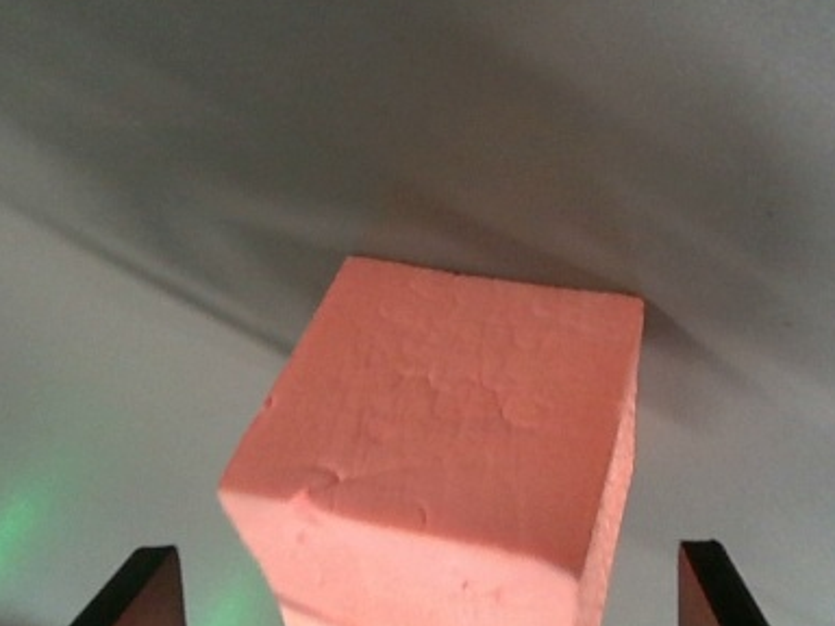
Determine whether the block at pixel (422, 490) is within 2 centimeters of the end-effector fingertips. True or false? false
